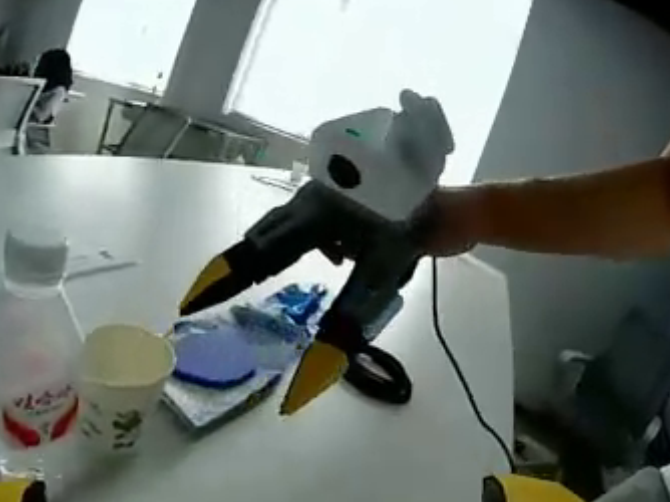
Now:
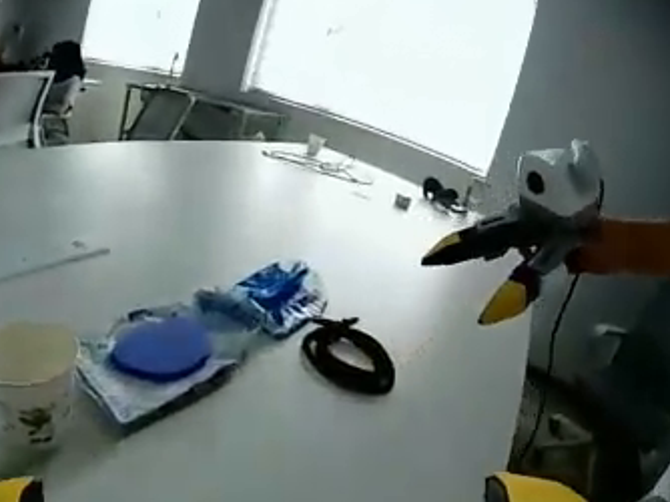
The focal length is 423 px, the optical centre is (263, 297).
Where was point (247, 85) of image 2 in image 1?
[228, 108]
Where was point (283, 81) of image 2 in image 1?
[263, 106]
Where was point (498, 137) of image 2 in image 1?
[474, 169]
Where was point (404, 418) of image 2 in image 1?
[422, 426]
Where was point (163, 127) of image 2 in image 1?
[155, 145]
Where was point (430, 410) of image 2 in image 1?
[444, 417]
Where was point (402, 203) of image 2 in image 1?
hidden
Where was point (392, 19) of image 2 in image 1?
[377, 51]
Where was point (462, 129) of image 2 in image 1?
hidden
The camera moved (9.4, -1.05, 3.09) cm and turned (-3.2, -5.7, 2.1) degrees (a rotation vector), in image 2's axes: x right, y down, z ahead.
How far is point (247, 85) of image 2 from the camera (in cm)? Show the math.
Match in image 1: (228, 108)
Lens distortion: too large to triangulate
Depth ≈ 272.4 cm
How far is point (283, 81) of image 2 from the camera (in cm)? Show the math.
Match in image 1: (263, 106)
Lens distortion: too large to triangulate
Depth ≈ 260.5 cm
